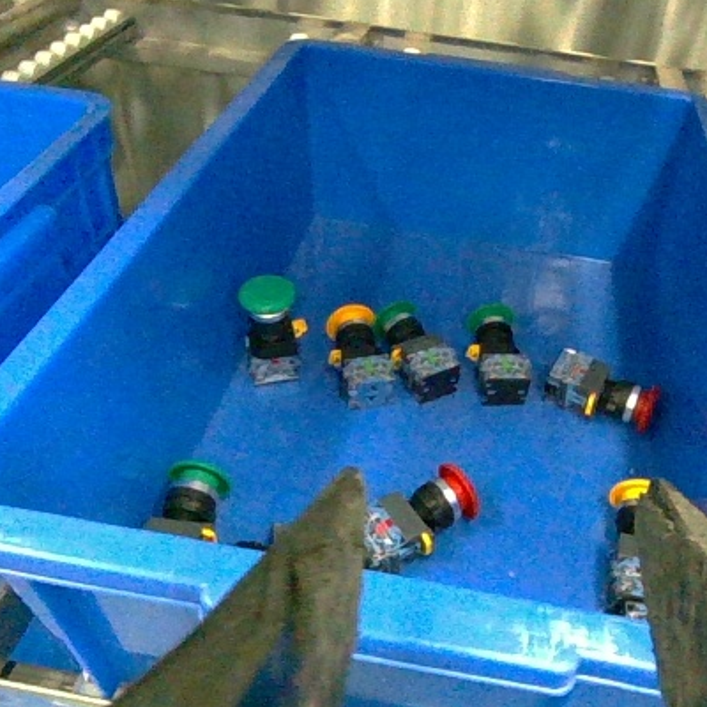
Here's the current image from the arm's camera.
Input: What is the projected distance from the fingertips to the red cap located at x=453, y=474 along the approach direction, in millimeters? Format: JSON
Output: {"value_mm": 263}
